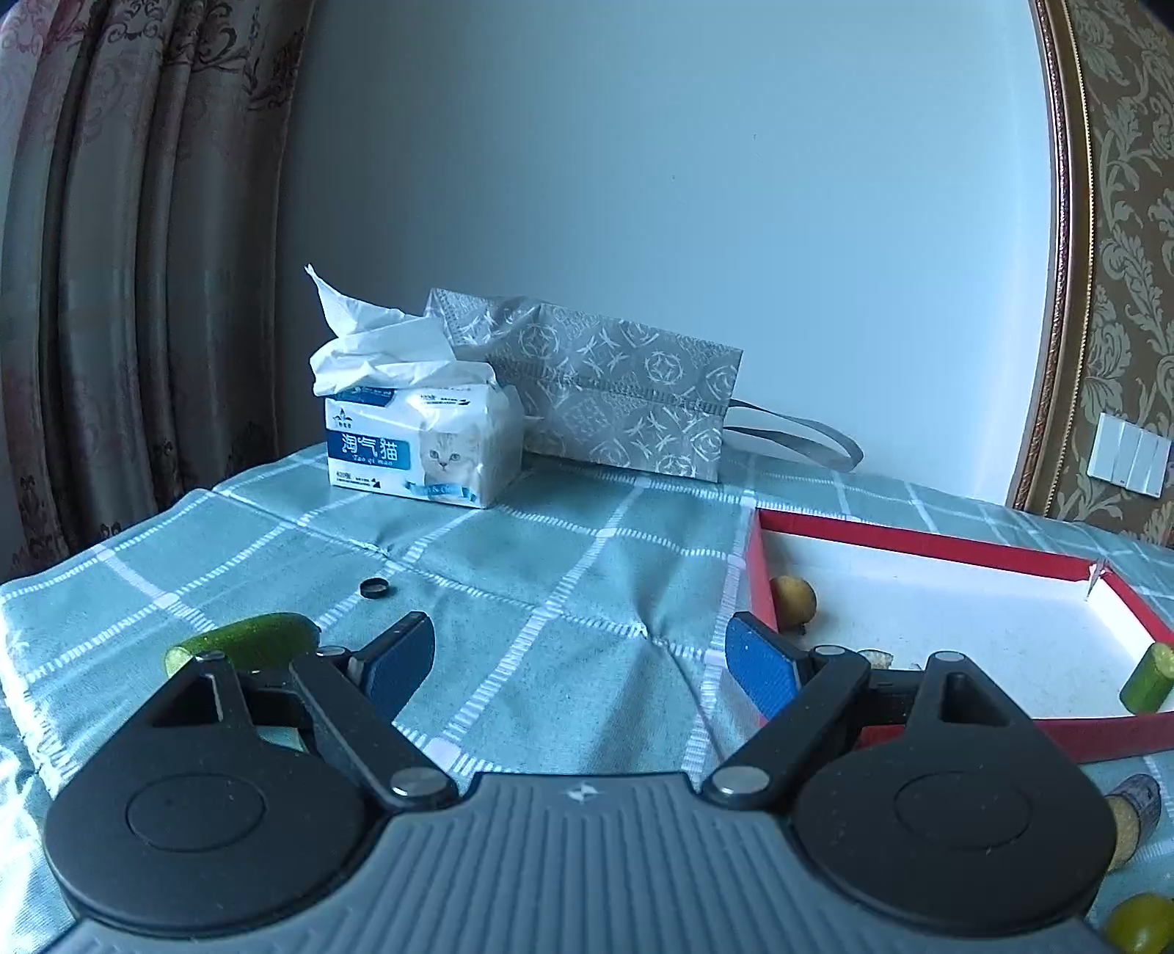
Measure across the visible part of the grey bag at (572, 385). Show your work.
Physical span ≈ 12.3 cm
Edges: (559, 456), (587, 314)
Apparent span = √((587 − 559)² + (456 − 314)²) = 145 px
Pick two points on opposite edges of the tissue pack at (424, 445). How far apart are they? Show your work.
Physical span ≈ 7.8 cm
Edges: (423, 388), (425, 499)
Apparent span = √((425 − 423)² + (499 − 388)²) = 111 px
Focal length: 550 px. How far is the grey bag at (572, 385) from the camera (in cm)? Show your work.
Distance from the camera = focal length × physical span ÷ apparent span = 550 × 12.3 ÷ 145 = 46.7 cm
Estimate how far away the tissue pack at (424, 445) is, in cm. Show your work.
Distance from the camera = focal length × physical span ÷ apparent span = 550 × 7.8 ÷ 111 = 38.6 cm
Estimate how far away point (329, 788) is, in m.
0.06
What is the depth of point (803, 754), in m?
0.06
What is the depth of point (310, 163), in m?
0.79
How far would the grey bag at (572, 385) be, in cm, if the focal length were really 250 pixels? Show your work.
Distance from the camera = focal length × physical span ÷ apparent span = 250 × 12.3 ÷ 145 = 21.2 cm
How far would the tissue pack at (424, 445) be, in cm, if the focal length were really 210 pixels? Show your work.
Distance from the camera = focal length × physical span ÷ apparent span = 210 × 7.8 ÷ 111 = 14.8 cm
